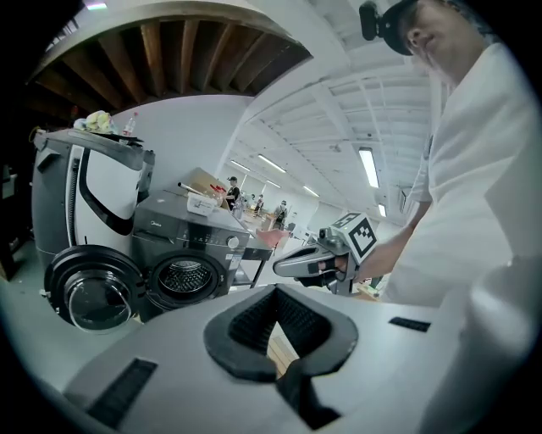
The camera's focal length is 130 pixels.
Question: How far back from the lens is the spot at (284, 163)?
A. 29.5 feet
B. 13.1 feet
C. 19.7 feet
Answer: B. 13.1 feet

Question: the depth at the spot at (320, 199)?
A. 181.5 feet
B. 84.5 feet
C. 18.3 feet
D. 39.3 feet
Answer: C. 18.3 feet

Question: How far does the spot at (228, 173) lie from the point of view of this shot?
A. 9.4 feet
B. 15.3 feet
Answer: B. 15.3 feet

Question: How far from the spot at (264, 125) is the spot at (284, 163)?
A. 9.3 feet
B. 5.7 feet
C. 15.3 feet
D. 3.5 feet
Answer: B. 5.7 feet

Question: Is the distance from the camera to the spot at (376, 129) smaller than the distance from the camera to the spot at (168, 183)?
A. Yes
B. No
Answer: A. Yes

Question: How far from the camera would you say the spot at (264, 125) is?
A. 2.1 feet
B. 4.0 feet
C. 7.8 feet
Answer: C. 7.8 feet

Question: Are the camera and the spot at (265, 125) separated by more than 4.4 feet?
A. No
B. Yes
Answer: B. Yes

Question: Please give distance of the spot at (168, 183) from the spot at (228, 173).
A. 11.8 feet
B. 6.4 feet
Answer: A. 11.8 feet

